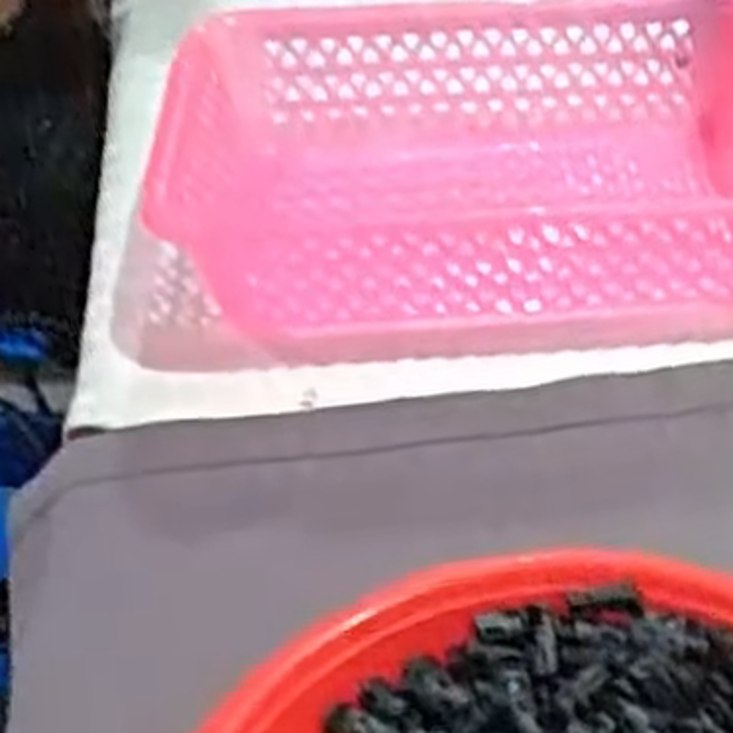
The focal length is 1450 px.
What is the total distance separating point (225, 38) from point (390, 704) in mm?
426

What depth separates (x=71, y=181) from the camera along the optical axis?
3.288 feet

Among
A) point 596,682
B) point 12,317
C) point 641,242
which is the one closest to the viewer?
point 596,682

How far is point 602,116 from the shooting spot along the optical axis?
0.808 m

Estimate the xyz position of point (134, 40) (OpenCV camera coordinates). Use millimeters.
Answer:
(-154, -219, 995)

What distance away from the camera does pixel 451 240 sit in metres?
0.625

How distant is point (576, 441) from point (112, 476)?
0.640 feet

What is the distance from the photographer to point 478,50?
802 mm

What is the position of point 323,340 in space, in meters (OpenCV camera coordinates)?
(-0.020, -0.012, 0.700)

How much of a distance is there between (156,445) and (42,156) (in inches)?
16.18

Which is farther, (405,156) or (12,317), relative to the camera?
(12,317)

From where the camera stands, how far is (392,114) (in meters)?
0.823

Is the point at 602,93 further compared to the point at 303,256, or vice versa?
the point at 602,93

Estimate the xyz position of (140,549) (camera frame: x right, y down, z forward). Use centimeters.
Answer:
(-9.1, 7.4, 60.8)

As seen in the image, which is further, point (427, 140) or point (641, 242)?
point (427, 140)

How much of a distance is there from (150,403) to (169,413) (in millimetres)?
12

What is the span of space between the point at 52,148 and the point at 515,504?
51.4 cm

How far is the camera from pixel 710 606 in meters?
0.506

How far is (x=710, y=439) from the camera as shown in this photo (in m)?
0.607

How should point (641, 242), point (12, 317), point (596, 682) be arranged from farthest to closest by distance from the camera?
point (12, 317), point (641, 242), point (596, 682)

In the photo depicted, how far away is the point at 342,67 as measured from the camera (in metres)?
0.808

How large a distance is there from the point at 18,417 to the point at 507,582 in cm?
63.4

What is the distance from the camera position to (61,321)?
3.610 feet
